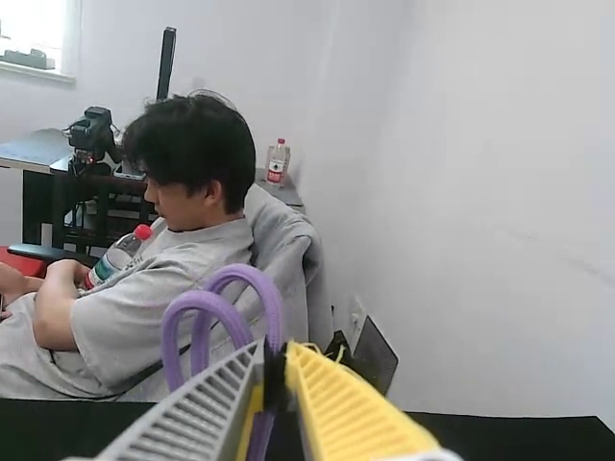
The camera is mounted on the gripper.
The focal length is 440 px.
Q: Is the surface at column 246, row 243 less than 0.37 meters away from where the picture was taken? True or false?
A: False
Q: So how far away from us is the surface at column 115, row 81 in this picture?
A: Roughly 2.08 meters
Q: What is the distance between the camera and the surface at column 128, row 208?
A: Roughly 1.39 meters
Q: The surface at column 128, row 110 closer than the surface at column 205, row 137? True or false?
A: False
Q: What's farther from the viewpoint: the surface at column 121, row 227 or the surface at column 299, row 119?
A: The surface at column 299, row 119
